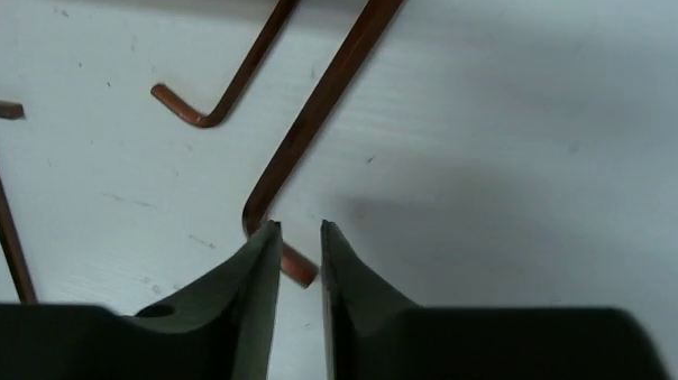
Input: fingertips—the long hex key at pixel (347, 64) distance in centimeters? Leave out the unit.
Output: 6.5
